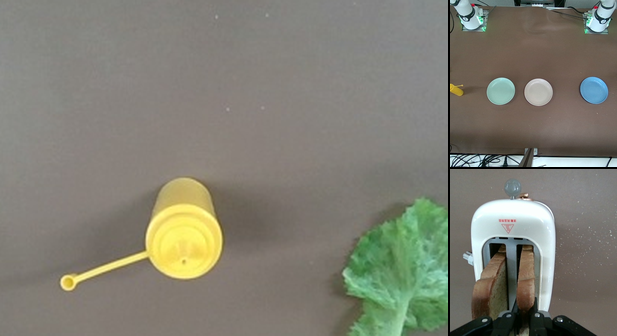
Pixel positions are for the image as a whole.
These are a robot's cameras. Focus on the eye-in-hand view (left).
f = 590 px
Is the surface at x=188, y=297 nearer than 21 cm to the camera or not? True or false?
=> False.
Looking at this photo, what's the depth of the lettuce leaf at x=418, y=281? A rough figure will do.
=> 50 cm.
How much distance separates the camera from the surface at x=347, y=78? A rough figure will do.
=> It's roughly 50 cm from the lens.
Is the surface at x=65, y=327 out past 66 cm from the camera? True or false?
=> False.
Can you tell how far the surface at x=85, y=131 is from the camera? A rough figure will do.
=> I'd estimate 49 cm.
